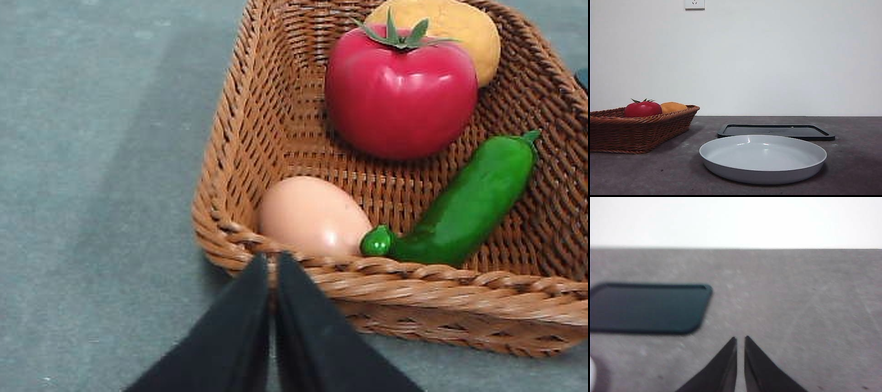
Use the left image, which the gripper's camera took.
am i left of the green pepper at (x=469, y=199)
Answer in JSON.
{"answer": true}
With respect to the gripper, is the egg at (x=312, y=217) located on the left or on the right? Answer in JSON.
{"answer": "right"}
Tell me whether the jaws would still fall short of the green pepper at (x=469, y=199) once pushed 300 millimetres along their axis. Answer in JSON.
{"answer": false}
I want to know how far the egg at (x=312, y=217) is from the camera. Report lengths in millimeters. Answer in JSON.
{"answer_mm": 241}
